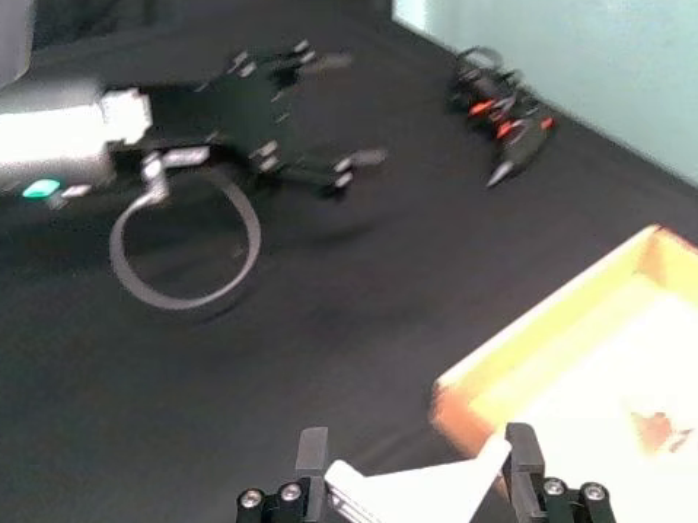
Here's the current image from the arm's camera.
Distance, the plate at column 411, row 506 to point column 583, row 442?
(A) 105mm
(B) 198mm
B
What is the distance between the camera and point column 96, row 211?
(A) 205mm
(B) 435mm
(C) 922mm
B
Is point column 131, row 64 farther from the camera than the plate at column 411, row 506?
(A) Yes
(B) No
A
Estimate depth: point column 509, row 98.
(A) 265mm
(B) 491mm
B
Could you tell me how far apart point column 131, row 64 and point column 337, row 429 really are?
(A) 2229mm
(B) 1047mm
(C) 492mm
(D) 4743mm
C
